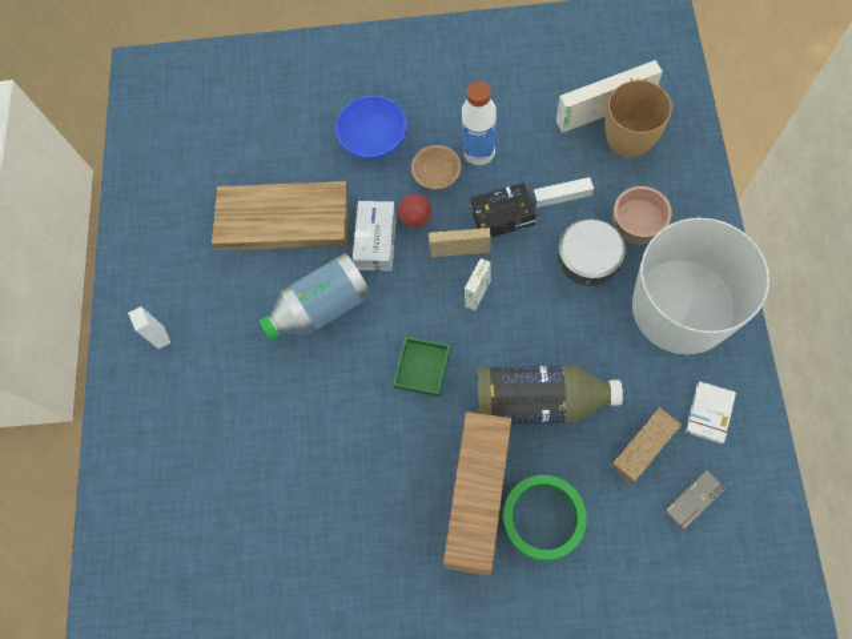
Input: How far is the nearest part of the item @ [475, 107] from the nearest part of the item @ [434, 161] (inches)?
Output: 0.4
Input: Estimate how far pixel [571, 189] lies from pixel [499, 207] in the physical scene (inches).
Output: 4.1
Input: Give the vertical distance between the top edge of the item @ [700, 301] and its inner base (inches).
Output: 4.0
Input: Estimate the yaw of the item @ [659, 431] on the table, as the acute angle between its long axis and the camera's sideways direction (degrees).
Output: 48
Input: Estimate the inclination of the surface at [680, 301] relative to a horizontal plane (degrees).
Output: 0
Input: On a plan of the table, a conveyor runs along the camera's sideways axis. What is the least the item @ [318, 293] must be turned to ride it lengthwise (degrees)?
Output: 32
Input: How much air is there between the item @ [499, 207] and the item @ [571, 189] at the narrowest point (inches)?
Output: 0.4
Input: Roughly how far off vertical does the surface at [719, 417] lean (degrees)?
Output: 90
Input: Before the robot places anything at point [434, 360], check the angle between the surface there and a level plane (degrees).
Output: 0
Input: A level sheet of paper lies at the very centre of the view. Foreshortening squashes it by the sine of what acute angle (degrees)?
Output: 70
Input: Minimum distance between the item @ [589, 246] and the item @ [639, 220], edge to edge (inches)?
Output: 0.2
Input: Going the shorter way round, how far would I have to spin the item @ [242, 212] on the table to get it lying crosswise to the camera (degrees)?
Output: 0
